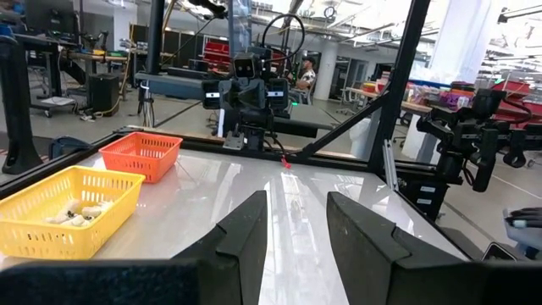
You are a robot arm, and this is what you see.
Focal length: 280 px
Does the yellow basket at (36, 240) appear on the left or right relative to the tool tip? Left.
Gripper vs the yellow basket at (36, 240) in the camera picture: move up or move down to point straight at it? Down.
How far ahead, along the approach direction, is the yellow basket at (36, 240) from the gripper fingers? 141 mm.
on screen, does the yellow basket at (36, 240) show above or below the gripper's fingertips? Below.
